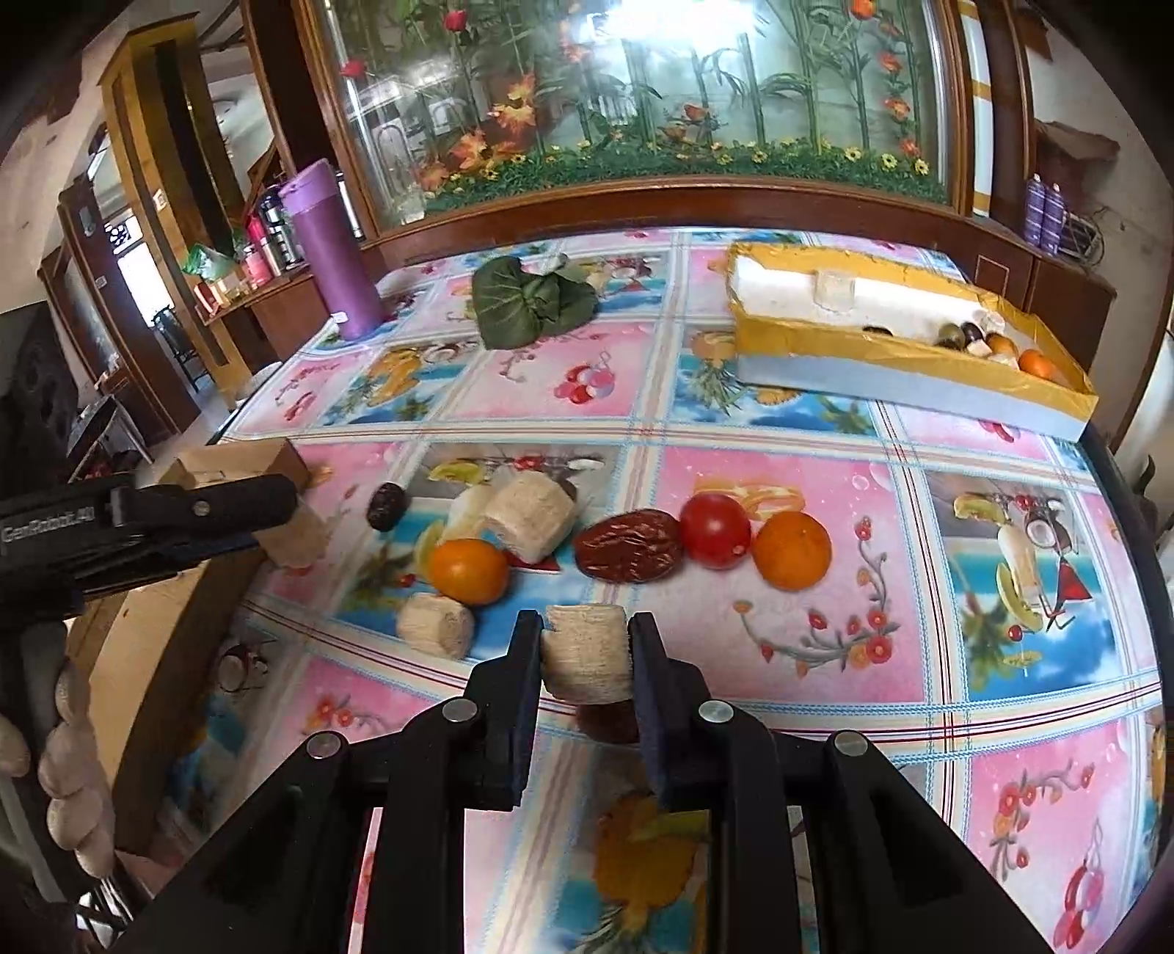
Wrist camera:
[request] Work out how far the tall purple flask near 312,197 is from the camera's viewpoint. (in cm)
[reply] approximately 32.6 cm
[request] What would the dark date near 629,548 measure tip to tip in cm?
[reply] approximately 4.2 cm
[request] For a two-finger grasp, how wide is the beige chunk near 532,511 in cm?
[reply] approximately 3.4 cm
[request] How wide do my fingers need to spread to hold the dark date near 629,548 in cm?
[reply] approximately 2.7 cm
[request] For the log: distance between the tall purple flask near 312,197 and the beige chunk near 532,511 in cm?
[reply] approximately 44.2 cm
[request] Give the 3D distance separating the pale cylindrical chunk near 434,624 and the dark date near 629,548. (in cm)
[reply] approximately 8.1 cm
